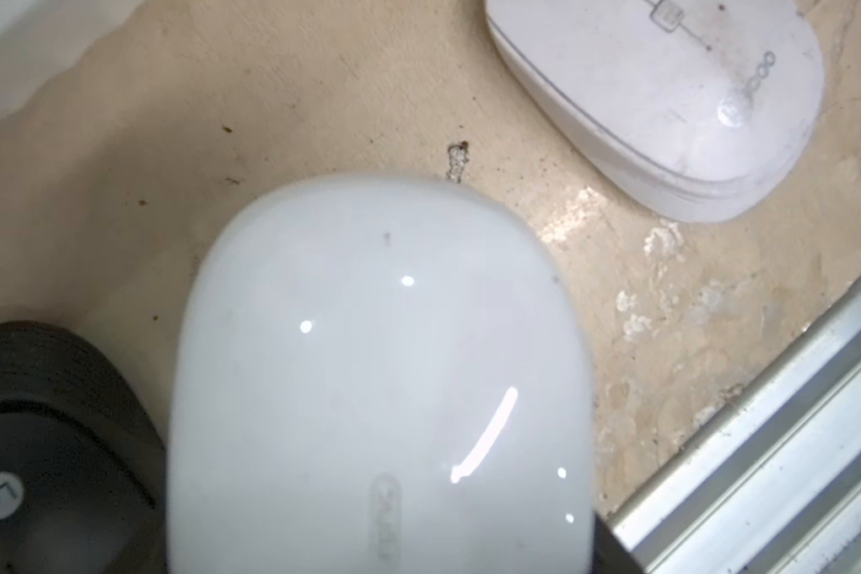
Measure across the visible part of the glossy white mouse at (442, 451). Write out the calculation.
Physical size ≈ 5.9 cm
Edge pixels: (168, 451), (594, 451)
Apparent size = 594 − 168 = 426 px
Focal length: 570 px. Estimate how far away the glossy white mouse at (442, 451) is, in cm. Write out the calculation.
Distance from the camera = focal length × physical size ÷ apparent size = 570 × 5.9 ÷ 426 = 7.9 cm
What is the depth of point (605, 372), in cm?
16.6
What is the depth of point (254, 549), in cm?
7.3
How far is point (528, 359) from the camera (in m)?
0.077
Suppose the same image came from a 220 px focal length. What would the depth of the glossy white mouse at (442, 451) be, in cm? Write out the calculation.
Distance from the camera = focal length × physical size ÷ apparent size = 220 × 5.9 ÷ 426 = 3.0 cm
